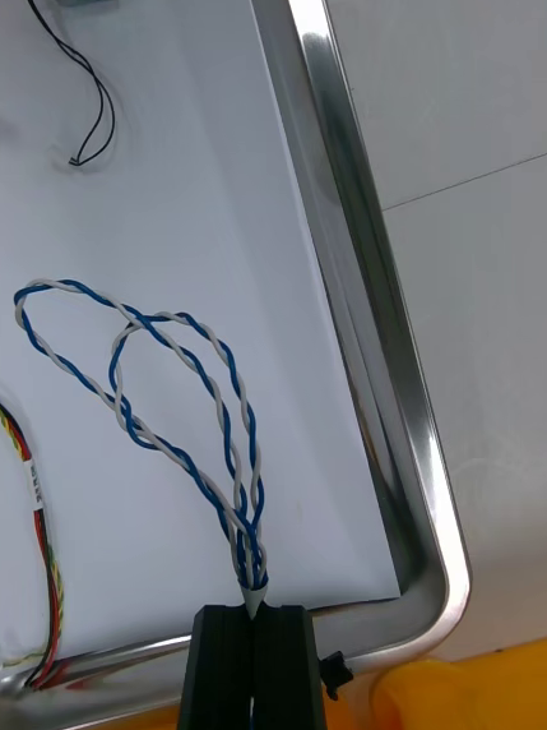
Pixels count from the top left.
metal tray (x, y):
(x=383, y=301)
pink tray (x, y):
Not in frame.
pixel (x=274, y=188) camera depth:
7.5 in.
